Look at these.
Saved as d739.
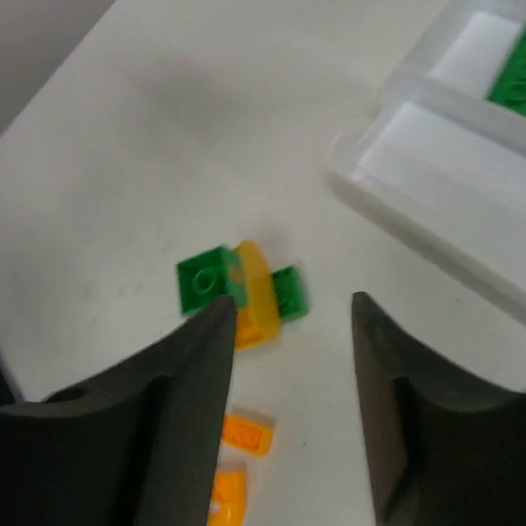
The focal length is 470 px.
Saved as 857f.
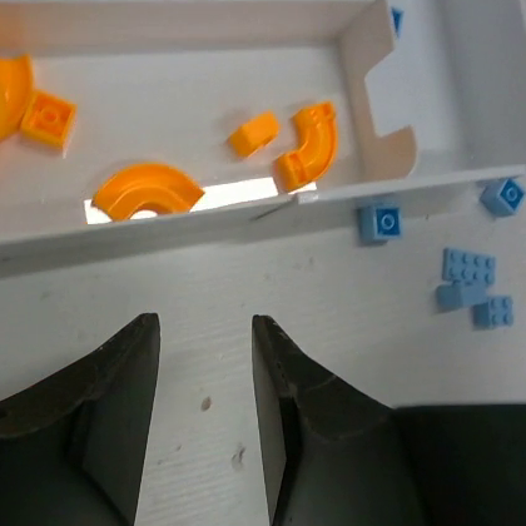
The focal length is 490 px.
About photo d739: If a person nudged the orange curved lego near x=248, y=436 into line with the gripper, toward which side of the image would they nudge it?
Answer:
right
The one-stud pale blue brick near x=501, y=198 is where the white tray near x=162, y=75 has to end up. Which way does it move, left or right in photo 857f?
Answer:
right
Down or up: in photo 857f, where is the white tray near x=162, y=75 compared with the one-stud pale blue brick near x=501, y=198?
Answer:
up
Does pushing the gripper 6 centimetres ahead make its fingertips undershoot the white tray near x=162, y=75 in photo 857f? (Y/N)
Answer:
Y
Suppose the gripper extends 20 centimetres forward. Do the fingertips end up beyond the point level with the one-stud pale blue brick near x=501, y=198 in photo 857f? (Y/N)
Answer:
Y
